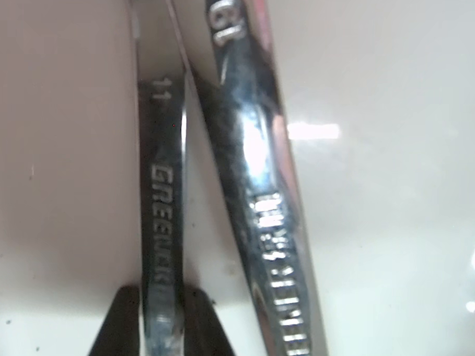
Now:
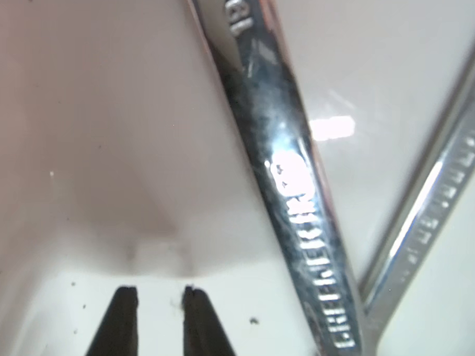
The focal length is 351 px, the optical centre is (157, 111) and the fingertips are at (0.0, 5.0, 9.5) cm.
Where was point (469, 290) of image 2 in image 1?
[433, 323]
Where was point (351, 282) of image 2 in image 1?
[316, 322]
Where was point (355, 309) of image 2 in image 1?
[318, 352]
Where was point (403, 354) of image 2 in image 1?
out of view
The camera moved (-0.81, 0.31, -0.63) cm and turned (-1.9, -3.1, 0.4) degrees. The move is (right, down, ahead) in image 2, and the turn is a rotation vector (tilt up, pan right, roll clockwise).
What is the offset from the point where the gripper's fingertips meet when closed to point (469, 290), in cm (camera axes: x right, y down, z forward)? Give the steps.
Same point in image 1: (433, 323)
Lens distortion: small, but non-square pixels can throw off triangulation
Estimated depth ~ 10.5 cm
Right of the camera ~ 9.4 cm
Down from the camera ~ 5.0 cm
From the fingertips = (right, down, depth) - fingertips = (9.4, 5.0, 10.5) - (0.0, 5.0, 9.5) = (9.4, 0.0, 1.0) cm
If I closed now, would that point be between the fingertips? no
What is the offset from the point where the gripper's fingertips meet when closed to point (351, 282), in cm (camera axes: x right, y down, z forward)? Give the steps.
Same point in image 1: (316, 322)
Lens distortion: small, but non-square pixels can throw off triangulation
Estimated depth ~ 10.0 cm
Right of the camera ~ 5.5 cm
Down from the camera ~ 4.6 cm
From the fingertips = (right, down, depth) - fingertips = (5.5, 4.6, 10.0) - (0.0, 5.0, 9.5) = (5.5, -0.4, 0.5) cm
If I closed now, would that point be between the fingertips? no
